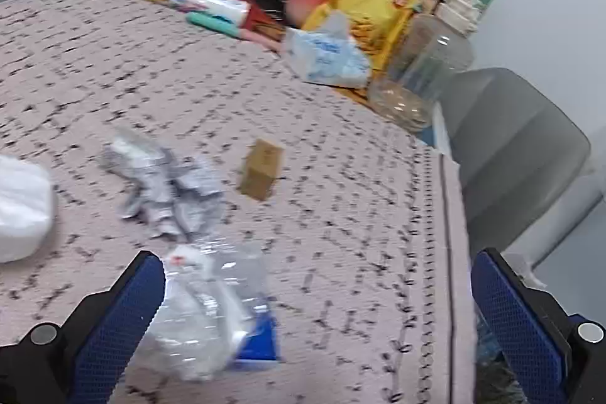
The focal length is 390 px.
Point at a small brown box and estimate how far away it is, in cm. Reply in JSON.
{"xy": [261, 169], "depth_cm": 32.6}
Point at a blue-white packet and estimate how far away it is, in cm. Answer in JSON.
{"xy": [216, 318], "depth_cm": 18.2}
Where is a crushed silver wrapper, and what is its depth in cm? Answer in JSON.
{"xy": [166, 179], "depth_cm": 23.6}
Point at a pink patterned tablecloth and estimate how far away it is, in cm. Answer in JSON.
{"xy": [317, 403], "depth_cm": 21.1}
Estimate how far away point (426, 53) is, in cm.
57.3
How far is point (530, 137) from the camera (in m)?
0.817
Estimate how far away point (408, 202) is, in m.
0.457
